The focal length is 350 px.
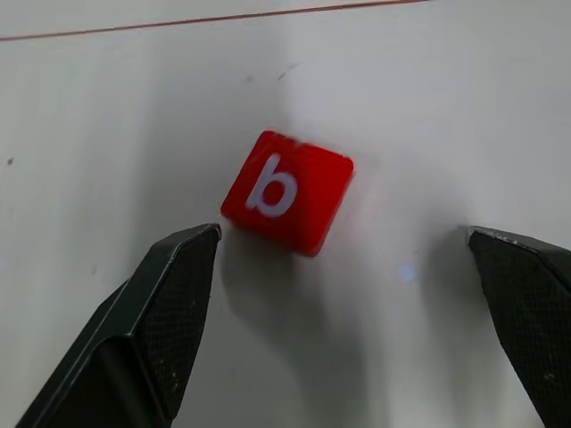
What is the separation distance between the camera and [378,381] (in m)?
0.101

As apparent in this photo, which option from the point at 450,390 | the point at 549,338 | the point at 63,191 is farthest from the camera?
the point at 63,191

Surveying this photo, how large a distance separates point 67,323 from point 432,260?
0.397 ft

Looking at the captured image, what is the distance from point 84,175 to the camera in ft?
0.443

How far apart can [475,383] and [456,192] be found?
0.058m

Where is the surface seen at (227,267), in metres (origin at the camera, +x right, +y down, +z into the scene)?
(-0.017, 0.018, 0.115)

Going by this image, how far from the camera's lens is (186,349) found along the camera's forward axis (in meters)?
0.076

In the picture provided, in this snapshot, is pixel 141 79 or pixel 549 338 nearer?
pixel 549 338

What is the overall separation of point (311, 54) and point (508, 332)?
117 mm

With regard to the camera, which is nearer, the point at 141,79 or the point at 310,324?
the point at 310,324

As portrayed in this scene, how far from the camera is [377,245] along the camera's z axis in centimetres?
11.2

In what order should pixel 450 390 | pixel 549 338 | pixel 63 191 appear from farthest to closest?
pixel 63 191
pixel 450 390
pixel 549 338

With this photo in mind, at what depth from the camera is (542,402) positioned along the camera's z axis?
6.8cm

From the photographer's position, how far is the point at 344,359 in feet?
0.338

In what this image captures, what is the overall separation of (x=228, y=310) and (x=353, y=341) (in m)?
0.039

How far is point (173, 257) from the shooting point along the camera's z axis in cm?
7.3

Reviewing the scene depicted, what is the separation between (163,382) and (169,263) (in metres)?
0.022

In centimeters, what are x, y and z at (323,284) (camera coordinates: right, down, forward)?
(1.3, 2.2, 11.0)

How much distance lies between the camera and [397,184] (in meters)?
0.118

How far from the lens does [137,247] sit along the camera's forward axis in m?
0.123

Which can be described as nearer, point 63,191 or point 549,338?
point 549,338

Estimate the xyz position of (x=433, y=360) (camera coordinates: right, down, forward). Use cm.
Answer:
(4.4, 4.3, 10.1)

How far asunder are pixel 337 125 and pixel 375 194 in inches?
1.18
